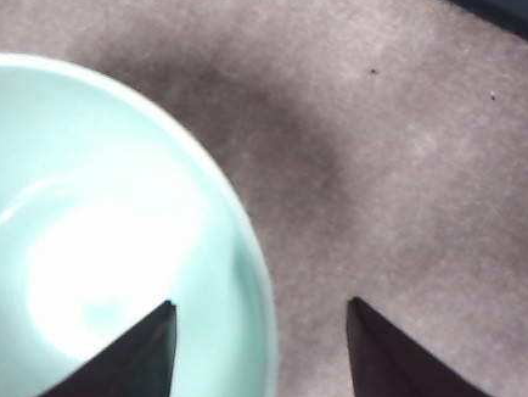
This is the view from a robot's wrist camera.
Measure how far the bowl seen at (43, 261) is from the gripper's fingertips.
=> My estimate: 0.079m.
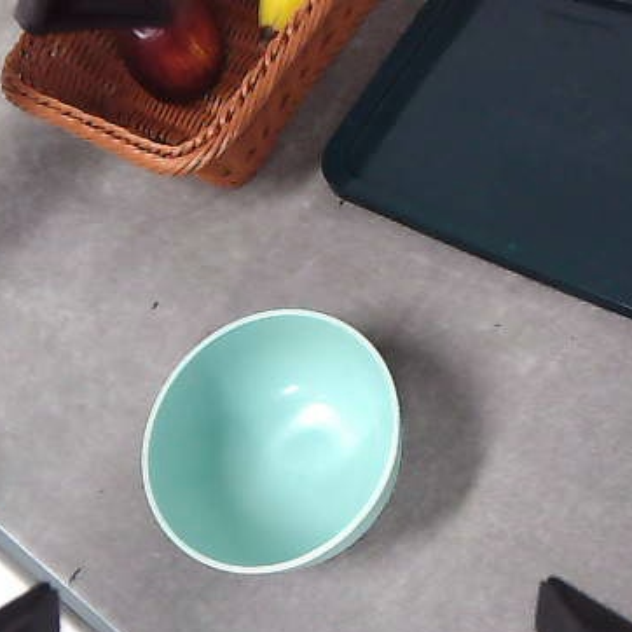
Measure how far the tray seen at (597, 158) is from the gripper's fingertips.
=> My estimate: 0.334m.
